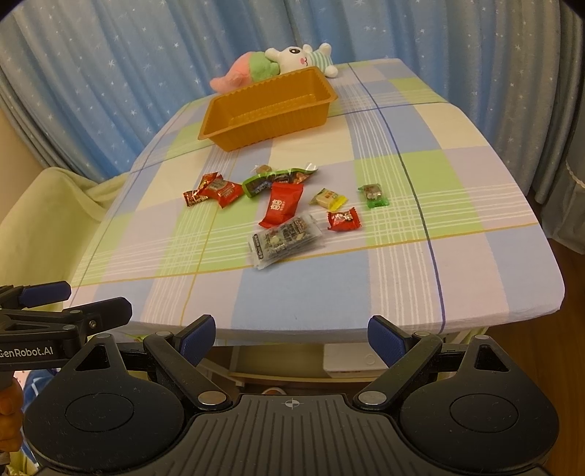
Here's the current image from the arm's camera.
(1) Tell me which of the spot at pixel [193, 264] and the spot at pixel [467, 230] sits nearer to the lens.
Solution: the spot at pixel [467, 230]
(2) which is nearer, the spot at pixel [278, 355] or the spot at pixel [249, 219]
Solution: the spot at pixel [249, 219]
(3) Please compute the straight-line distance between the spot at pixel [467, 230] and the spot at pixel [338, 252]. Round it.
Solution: 16 cm
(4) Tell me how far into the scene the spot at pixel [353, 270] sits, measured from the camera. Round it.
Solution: 29 cm
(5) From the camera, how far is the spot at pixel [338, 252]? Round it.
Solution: 31 cm
